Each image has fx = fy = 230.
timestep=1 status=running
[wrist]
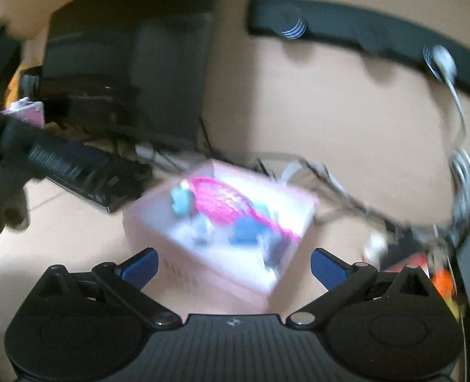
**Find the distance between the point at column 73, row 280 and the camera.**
67 mm

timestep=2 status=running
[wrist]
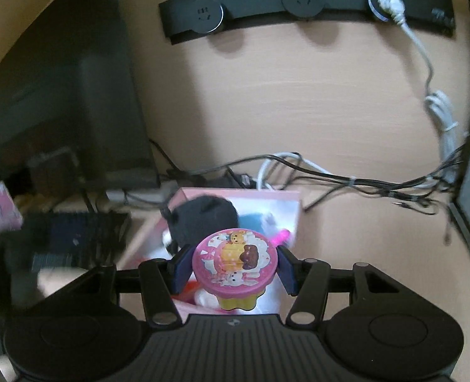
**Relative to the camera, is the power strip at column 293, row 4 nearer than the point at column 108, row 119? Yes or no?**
Yes

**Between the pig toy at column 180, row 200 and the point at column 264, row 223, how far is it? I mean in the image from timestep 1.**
126 mm

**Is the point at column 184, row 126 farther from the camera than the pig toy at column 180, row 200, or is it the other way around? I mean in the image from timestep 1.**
The point at column 184, row 126

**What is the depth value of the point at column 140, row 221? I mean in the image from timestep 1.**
257 mm

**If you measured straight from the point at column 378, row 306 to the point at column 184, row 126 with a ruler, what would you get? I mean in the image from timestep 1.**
387 mm

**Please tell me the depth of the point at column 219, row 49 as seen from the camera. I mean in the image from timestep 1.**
430 mm

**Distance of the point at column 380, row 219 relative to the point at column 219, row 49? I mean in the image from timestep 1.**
469 mm

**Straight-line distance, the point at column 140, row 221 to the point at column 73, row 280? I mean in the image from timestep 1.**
196 mm

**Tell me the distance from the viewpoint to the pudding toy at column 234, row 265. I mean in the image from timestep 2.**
123 mm

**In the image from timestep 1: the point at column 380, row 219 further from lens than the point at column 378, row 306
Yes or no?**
Yes

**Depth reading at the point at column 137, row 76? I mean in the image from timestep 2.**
405 mm

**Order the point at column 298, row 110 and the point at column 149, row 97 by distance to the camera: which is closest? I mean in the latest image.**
The point at column 298, row 110

